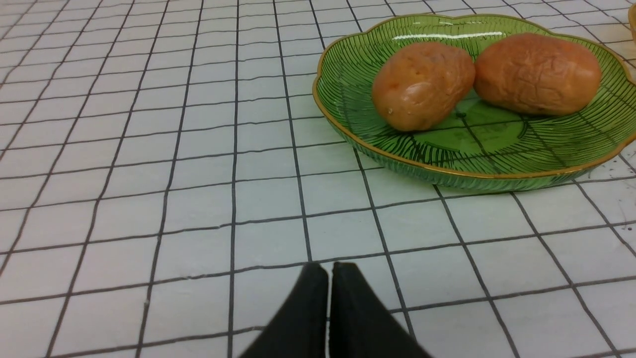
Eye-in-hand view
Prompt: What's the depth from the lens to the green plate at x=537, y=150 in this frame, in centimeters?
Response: 34.1

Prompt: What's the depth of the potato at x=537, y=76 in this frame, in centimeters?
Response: 34.0

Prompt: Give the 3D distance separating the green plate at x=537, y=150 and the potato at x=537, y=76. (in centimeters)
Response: 5.6

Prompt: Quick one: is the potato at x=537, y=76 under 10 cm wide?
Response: yep

